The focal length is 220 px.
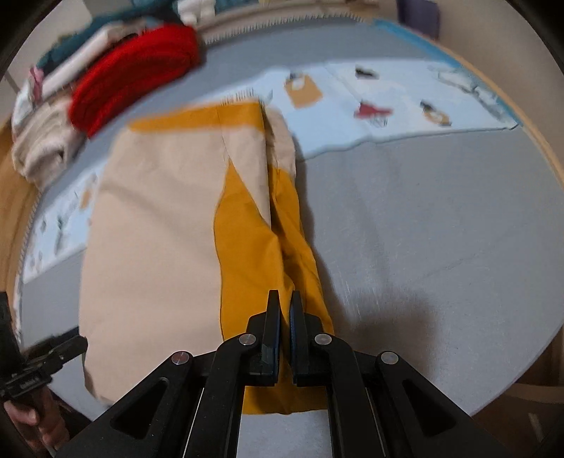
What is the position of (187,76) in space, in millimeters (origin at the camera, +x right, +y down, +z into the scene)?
(-331, -565, 545)

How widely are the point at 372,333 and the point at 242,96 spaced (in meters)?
0.482

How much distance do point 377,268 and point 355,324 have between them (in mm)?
63

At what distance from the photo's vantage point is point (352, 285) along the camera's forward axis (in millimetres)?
213

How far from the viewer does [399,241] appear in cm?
21.8

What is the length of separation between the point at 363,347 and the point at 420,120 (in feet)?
1.193

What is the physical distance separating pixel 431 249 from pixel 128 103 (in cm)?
98.1

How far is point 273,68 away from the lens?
425 millimetres

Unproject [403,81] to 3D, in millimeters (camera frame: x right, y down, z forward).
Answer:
(267, -351, 330)

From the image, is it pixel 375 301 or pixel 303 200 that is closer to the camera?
pixel 375 301

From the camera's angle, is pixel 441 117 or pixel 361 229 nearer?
pixel 361 229

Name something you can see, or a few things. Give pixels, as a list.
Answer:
- beige-and-mustard garment (159, 229)

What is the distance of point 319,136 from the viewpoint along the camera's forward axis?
29.9 cm

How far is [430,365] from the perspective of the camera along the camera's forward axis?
0.161m

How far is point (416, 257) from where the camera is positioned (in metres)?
0.208

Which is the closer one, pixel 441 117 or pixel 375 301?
pixel 375 301

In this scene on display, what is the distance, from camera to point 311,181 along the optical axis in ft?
0.880

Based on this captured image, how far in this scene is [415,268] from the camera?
0.204 metres
